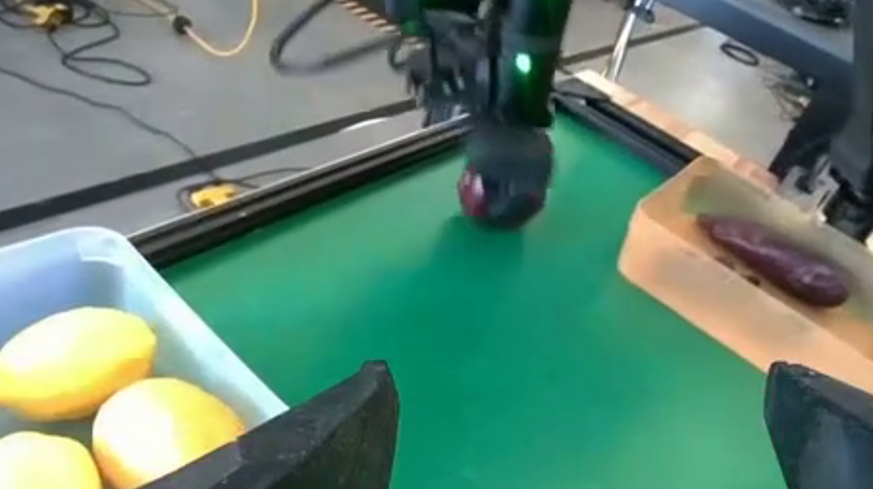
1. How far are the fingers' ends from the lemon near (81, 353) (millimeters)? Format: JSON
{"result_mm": 293}
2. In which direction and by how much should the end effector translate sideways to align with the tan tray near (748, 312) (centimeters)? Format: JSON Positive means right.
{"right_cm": 16.5}
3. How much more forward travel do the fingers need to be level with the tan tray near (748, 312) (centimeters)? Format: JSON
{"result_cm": 36.9}
